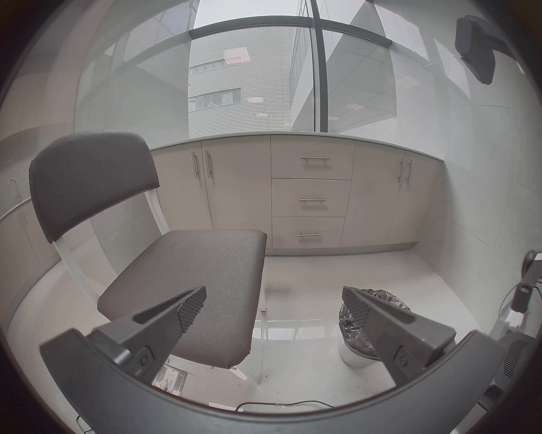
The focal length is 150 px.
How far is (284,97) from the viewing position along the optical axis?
1.005 m

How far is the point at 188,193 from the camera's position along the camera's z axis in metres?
0.796

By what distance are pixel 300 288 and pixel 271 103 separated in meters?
1.385

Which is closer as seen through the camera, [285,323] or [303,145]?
[285,323]

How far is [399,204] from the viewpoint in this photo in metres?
0.776

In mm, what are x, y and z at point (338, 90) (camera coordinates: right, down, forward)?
(566, -1063, 911)

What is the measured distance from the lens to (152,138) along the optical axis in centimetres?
73.3

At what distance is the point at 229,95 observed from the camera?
100.2 centimetres

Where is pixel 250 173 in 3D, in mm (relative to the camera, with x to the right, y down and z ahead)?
(-112, -229, 748)

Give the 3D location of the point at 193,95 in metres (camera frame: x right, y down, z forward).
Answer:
(-0.711, -1.113, 0.996)

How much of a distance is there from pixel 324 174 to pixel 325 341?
2.612 feet

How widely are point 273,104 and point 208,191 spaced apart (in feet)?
2.979

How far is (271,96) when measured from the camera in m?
1.002

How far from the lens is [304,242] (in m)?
0.912

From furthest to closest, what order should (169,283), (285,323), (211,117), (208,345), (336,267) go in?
1. (211,117)
2. (336,267)
3. (285,323)
4. (169,283)
5. (208,345)

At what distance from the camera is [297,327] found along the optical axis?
55.2 centimetres

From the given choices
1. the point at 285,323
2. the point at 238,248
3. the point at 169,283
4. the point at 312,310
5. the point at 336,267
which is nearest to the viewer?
the point at 169,283

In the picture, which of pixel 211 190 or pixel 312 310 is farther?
pixel 211 190

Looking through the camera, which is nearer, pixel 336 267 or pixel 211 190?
pixel 211 190

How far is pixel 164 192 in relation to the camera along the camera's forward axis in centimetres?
79.2

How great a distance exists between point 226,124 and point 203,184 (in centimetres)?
70.6

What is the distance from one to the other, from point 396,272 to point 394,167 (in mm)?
700

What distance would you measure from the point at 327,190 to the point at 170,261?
767mm
